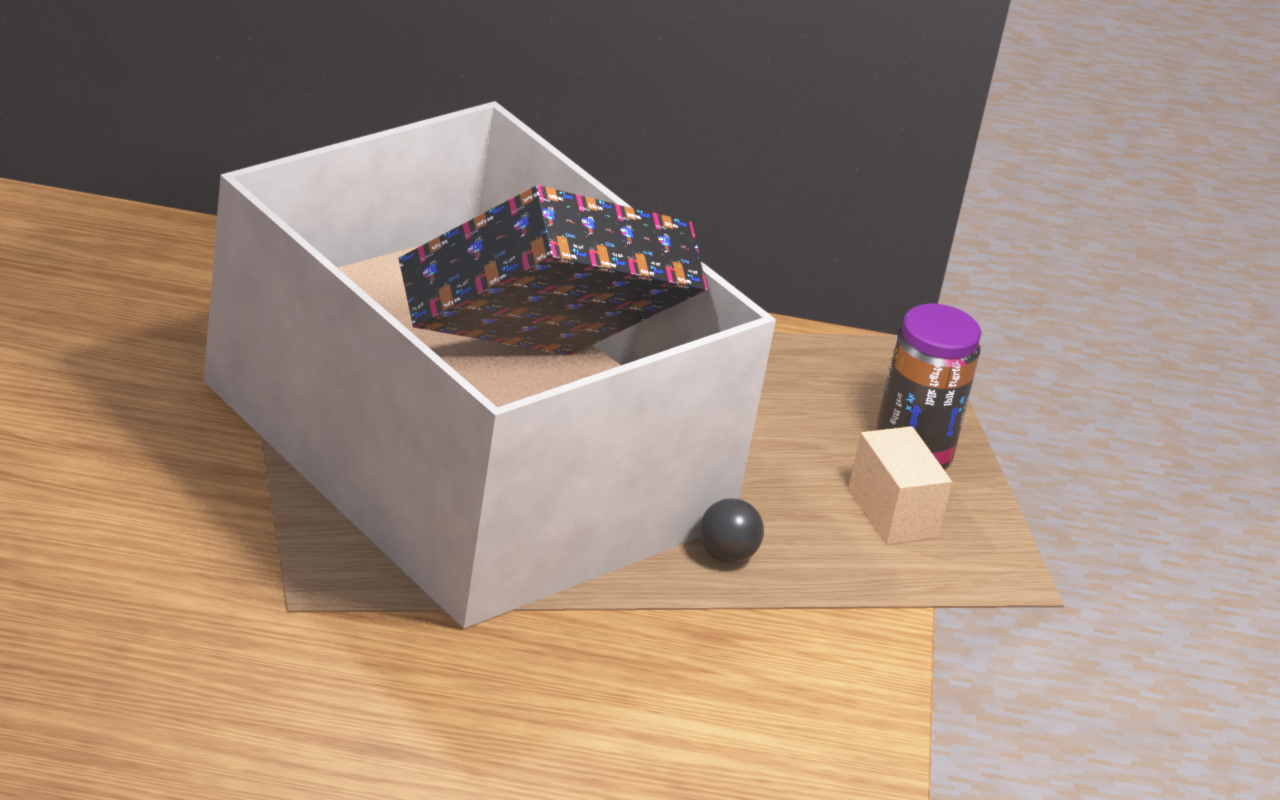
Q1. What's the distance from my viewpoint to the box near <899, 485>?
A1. ~9.2 feet

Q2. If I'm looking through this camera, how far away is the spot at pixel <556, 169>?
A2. ~9.4 feet

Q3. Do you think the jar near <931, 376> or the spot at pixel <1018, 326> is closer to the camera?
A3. the jar near <931, 376>

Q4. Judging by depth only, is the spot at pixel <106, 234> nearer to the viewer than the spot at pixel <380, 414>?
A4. no

